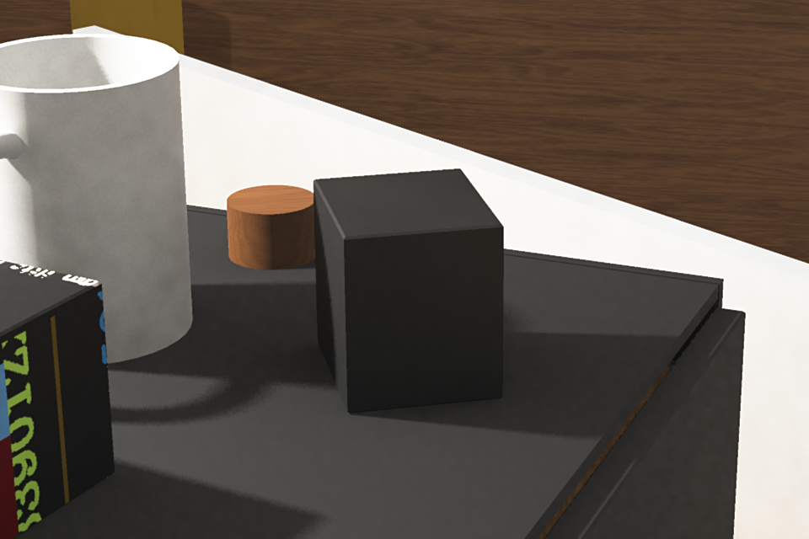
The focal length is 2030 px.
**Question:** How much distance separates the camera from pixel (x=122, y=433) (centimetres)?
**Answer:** Around 67.0cm.

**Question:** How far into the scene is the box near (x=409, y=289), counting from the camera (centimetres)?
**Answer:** 67.0cm, roughly.

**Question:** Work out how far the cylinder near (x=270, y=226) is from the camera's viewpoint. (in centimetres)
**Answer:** About 80.1cm from the camera.

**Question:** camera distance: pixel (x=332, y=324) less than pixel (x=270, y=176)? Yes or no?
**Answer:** yes

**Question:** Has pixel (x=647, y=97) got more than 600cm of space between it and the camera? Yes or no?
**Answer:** no

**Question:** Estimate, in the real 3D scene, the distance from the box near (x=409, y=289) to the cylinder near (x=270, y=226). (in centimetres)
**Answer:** They're about 14.4cm apart.

